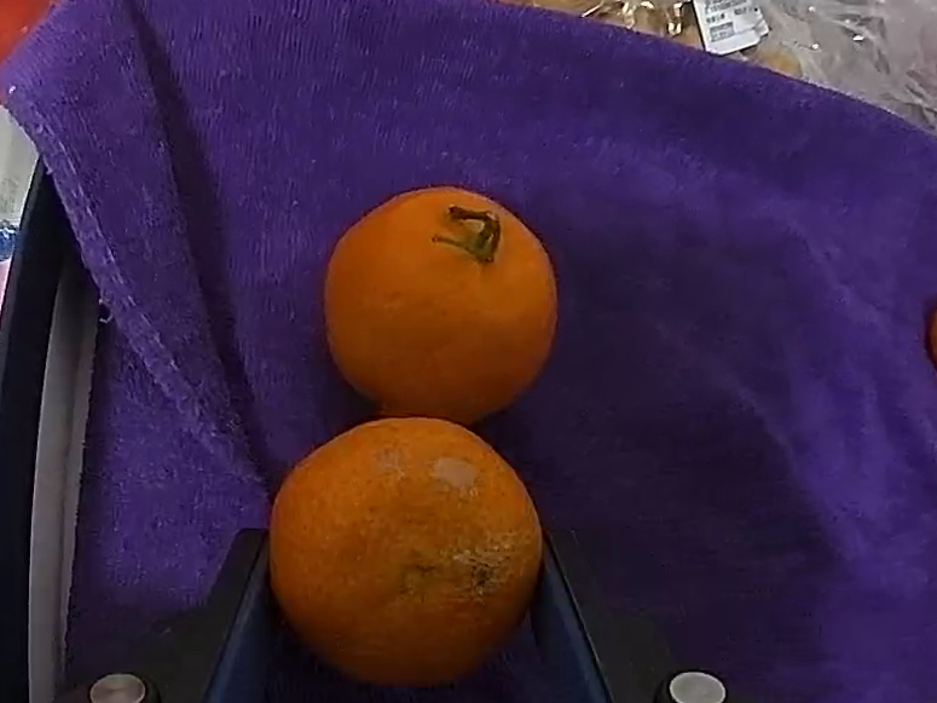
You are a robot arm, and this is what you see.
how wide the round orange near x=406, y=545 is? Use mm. Approximately 39mm
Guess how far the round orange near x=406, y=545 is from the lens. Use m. Approximately 0.10m
